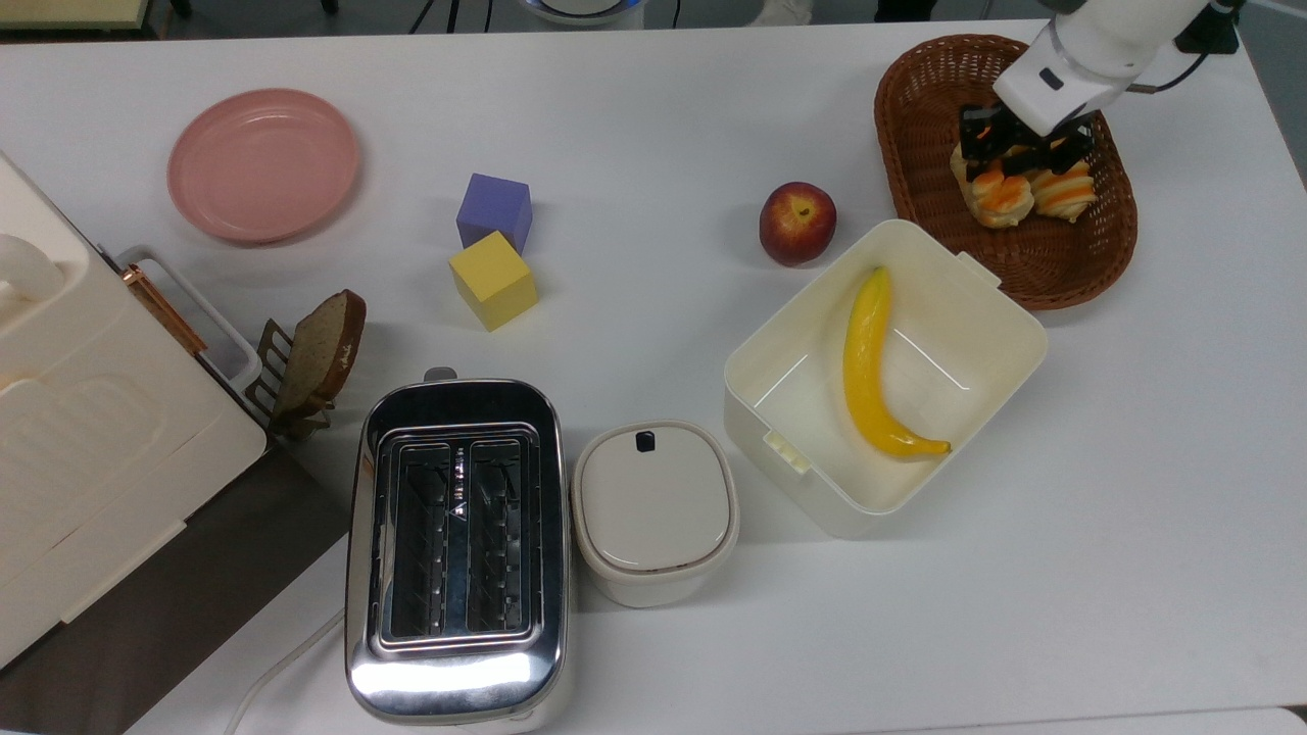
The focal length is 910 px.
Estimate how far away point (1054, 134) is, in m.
0.834
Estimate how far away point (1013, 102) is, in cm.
76.8
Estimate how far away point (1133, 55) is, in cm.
72.6
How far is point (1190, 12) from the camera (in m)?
0.679
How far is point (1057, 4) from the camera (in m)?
0.725
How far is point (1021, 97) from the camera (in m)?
0.759
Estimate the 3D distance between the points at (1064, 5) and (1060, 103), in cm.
7.7
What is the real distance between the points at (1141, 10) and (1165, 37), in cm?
3.9
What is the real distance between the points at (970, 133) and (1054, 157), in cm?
9.6
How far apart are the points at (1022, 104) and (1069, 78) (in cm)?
4.2
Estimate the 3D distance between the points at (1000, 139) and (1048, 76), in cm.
13.8
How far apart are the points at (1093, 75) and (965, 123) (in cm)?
14.3
